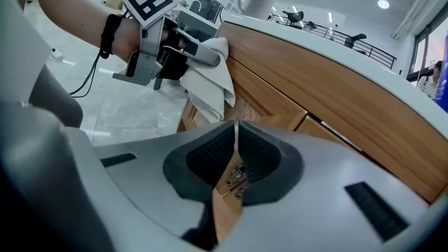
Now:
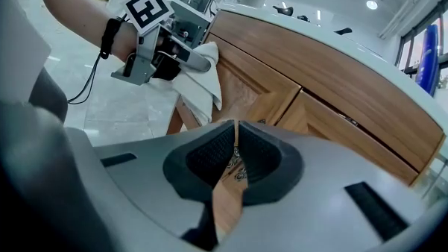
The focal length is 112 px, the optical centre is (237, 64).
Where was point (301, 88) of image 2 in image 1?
[307, 113]
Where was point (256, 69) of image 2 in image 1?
[258, 88]
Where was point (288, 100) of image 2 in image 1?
[293, 125]
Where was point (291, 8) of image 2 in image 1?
[301, 12]
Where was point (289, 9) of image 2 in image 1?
[300, 13]
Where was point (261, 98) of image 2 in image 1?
[263, 120]
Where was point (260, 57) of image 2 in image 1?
[263, 75]
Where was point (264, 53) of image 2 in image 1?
[267, 71]
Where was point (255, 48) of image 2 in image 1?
[258, 65]
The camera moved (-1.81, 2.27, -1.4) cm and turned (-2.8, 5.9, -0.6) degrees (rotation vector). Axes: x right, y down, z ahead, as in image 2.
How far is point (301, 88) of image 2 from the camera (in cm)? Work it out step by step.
Same point in image 1: (307, 113)
Lens distortion: too large to triangulate
Depth: about 15.2 cm
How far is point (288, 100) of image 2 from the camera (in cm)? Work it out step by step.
Same point in image 1: (293, 125)
Lens distortion: too large to triangulate
Depth: about 15.8 cm
